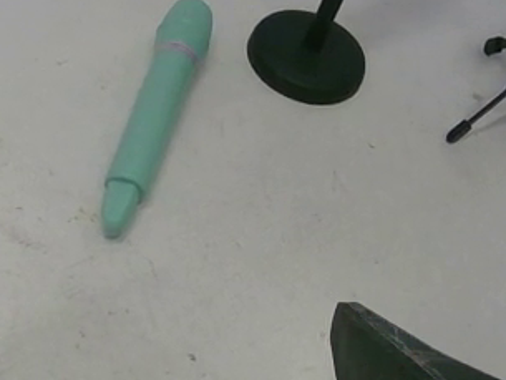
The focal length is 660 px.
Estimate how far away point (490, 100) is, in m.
0.617
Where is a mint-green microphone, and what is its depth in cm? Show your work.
Position in the image: (183, 38)
Opposite edges: (133, 111), (173, 125)
Apparent size = √((173 - 133)² + (125 - 111)²) = 42 px
True size ≈ 3.2 cm
Distance from the camera = focal length · true size / apparent size = 660 · 3.2 / 42 = 50.3 cm
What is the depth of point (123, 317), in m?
0.428
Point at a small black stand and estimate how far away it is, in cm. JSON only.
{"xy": [304, 55], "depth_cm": 57.8}
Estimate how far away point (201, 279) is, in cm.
45.5
